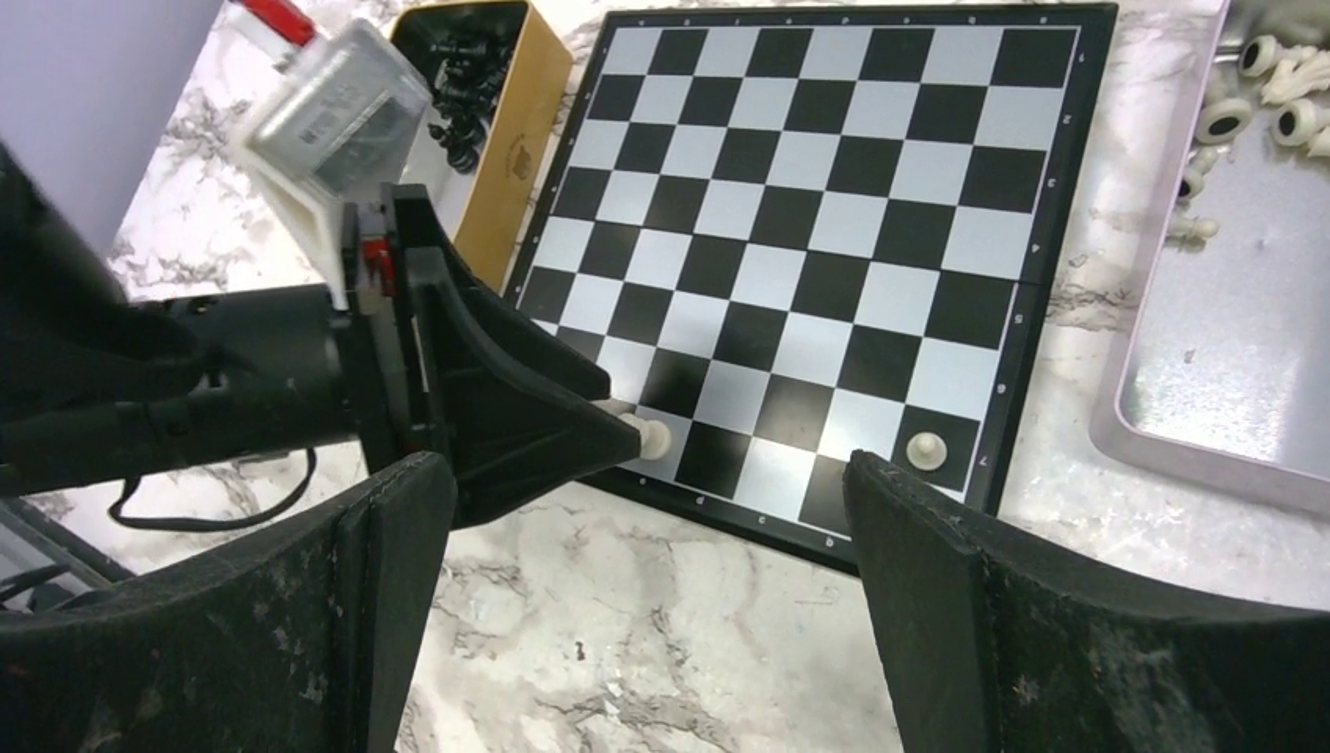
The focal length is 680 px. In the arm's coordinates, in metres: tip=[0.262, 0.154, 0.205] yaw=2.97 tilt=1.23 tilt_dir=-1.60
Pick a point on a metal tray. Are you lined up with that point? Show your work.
Metal tray: pixel (1239, 361)
Spot straight below the gripper: (807, 539)
Offset right in the image ≈ 0.176 m
Offset up in the image ≈ 0.062 m
Image right, in the arm's axes = (cos(yaw), sin(yaw)) = (cos(2.97), sin(2.97)) = (-0.985, 0.171)
Image up, in the arm's axes = (-sin(yaw), cos(yaw)) = (-0.171, -0.985)
Move = offset right × image right + offset up × image up = 0.176 × (-0.985, 0.171) + 0.062 × (-0.171, -0.985) = (-0.184, -0.031) m
Goal = tip + move = (0.262, 0.154) + (-0.184, -0.031) = (0.078, 0.123) m
Distance to move = √((-0.184)² + (-0.031)²) = 0.187 m
Lined up (within 0.02 m)? 0.187 ≥ 0.02, so no
